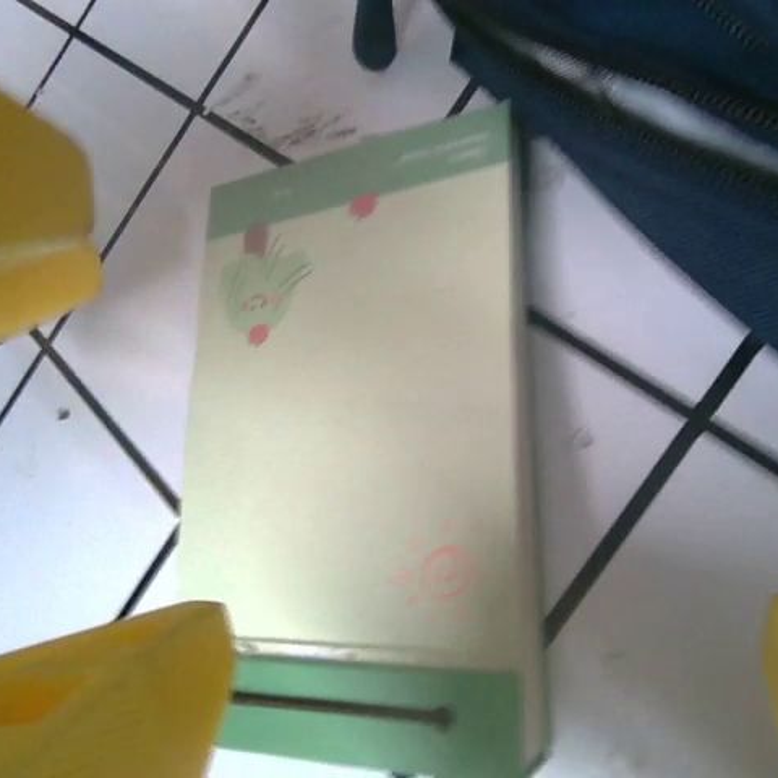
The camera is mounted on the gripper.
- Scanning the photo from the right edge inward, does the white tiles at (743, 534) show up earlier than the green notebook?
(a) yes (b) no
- (a) yes
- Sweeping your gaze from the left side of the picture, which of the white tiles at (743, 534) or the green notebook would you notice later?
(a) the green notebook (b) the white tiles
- (b) the white tiles
